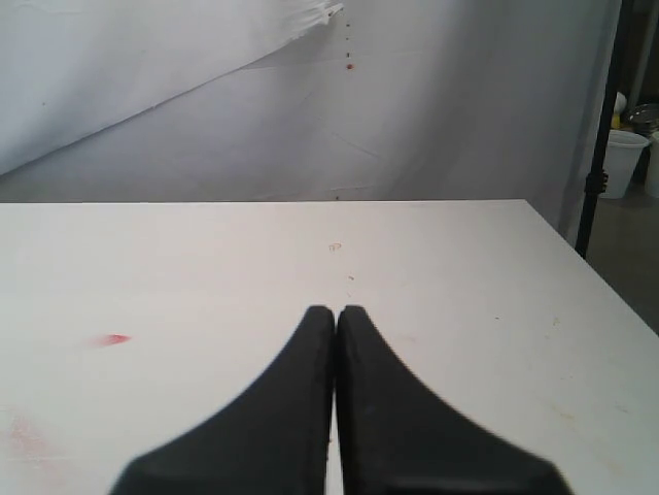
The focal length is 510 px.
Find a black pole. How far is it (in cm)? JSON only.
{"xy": [595, 179], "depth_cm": 95.4}
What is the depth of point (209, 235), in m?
0.610
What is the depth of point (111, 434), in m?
0.347
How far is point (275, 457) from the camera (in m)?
0.057
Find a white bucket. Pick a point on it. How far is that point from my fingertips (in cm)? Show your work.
Where the fingertips would meet: at (335, 369), depth ≈ 12.0 cm
White bucket: at (625, 144), depth ≈ 262.0 cm
Ahead = object depth - fingertip depth = 262.0 - 12.0 = 250.0 cm
Right of the fingertips ≈ 151.7 cm
Down from the fingertips ≈ -45.4 cm
Total distance = sqrt(ahead^2 + right^2 + down^2) = sqrt(250.0^2 + 151.7^2 + (-45.4)^2) = 295.9 cm
